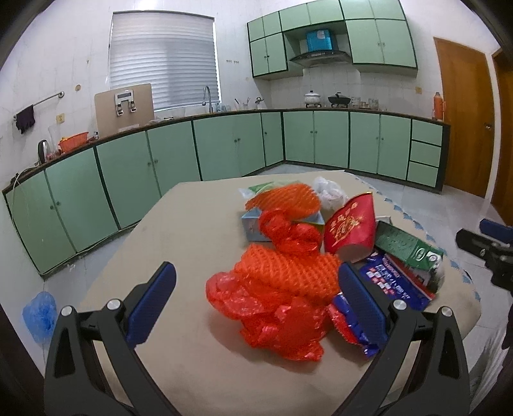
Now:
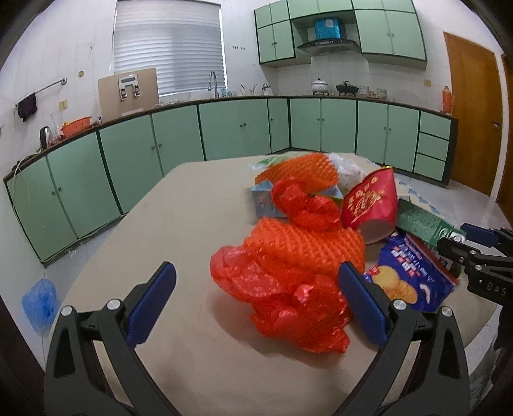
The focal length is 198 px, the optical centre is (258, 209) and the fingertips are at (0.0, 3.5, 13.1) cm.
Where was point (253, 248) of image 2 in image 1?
[241, 274]
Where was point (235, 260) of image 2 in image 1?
[226, 286]
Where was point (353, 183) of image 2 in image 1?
[336, 207]
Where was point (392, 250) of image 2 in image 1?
[368, 271]
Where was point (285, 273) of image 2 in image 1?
[268, 295]
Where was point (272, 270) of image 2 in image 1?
[256, 294]
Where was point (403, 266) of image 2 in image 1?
[378, 285]
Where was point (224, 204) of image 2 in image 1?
[218, 227]
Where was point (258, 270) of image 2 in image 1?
[245, 293]
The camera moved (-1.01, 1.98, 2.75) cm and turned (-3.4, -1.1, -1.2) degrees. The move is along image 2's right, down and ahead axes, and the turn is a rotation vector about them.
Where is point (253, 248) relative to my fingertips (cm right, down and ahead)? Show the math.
Match in image 1: (241, 274)
Lens distortion: too large to triangulate
Estimated depth ≈ 16.6 cm
Right of the camera = (x − centre x) × depth ÷ focal length = (253 − 258) × 16.6 ÷ 198 = -0.4 cm
Down from the camera = (y − centre y) × depth ÷ focal length = (248 − 209) × 16.6 ÷ 198 = 3.3 cm
Offset = (right, down, depth) − fingertips = (-0.4, 3.3, 16.6) − (0.0, 3.5, 13.1) = (-0.4, -0.2, 3.5) cm
Between the fingers? no
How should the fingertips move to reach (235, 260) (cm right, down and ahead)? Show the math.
Match in image 1: (226, 286)
Lens distortion: too large to triangulate
Estimated depth ≈ 14.4 cm
Right of the camera = (x − centre x) × depth ÷ focal length = (235 − 258) × 14.4 ÷ 198 = -1.7 cm
Down from the camera = (y − centre y) × depth ÷ focal length = (260 − 209) × 14.4 ÷ 198 = 3.7 cm
Offset = (right, down, depth) − fingertips = (-1.7, 3.7, 14.4) − (0.0, 3.5, 13.1) = (-1.7, 0.2, 1.3) cm
Between the fingers? maybe
